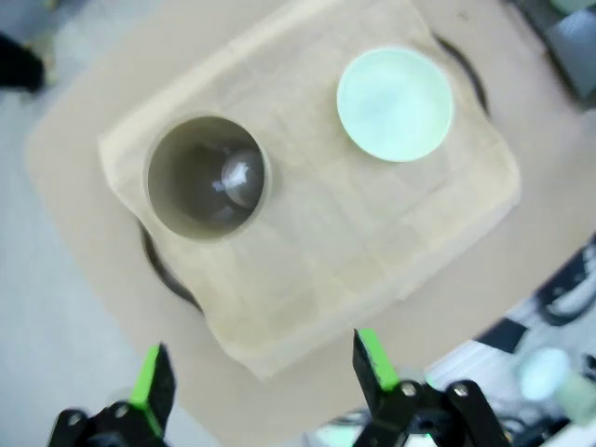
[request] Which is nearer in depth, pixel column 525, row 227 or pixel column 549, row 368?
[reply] pixel column 525, row 227
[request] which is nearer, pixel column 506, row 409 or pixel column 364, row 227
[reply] pixel column 364, row 227
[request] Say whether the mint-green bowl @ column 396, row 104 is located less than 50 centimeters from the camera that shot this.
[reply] yep
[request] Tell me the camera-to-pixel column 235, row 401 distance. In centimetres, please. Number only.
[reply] 42.2
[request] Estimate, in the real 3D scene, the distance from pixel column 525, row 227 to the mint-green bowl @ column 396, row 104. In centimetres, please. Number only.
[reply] 23.0
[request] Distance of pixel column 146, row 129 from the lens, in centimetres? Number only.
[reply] 35.4
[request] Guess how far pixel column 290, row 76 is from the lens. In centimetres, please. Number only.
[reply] 34.5
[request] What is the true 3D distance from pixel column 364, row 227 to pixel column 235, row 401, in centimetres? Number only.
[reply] 29.3
